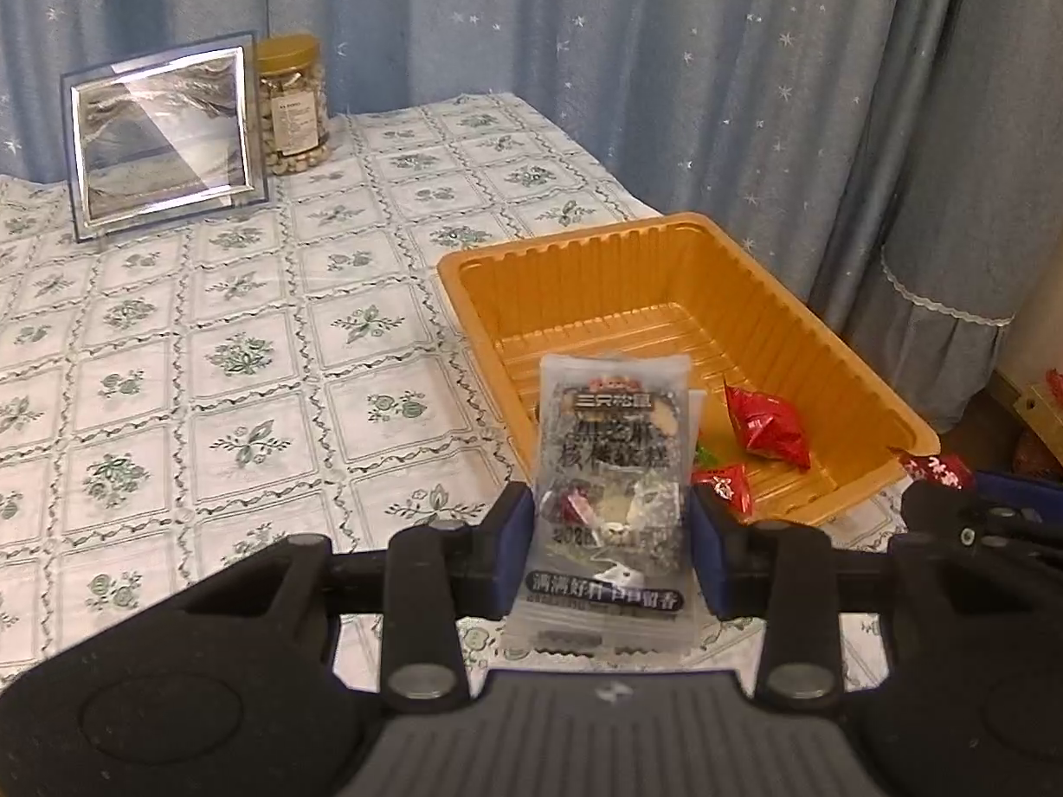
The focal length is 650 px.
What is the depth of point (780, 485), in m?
0.38
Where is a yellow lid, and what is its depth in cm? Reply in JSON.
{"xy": [286, 52], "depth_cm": 56.1}
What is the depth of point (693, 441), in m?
0.15
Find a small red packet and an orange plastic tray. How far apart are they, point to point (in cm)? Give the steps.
Small red packet: at (767, 427), depth ≈ 36.8 cm
Orange plastic tray: at (656, 286), depth ≈ 50.0 cm
Offset in the image plane ≈ 10.8 cm
Depth offset = 50.0 − 36.8 = 13.2 cm
Distance = √(offset in the image plane² + depth offset²) = √(10.8² + 13.2²) = 17.1 cm
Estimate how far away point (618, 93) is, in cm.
103.5
